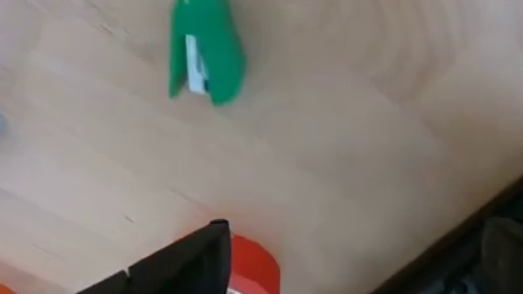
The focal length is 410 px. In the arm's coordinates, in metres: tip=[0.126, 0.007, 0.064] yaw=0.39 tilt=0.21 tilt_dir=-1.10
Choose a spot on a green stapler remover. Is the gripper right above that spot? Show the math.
Green stapler remover: at (204, 46)
Where the gripper would land: (340, 118)
Offset right in the image ≈ -0.048 m
Offset up in the image ≈ 0.034 m
Image right, in the arm's axes = (cos(yaw), sin(yaw)) = (cos(0.39), sin(0.39)) = (0.925, 0.380)
Image up, in the arm's axes = (-sin(yaw), cos(yaw)) = (-0.380, 0.925)
Move = offset right × image right + offset up × image up = -0.048 × (0.925, 0.380) + 0.034 × (-0.380, 0.925) = (-0.057, 0.013) m
New position = tip + move = (0.126, 0.007) + (-0.057, 0.013) = (0.069, 0.020) m
Distance to move = √((-0.057)² + 0.013²) = 0.058 m
Lined up (within 0.02 m)? 0.058 ≥ 0.02, so no
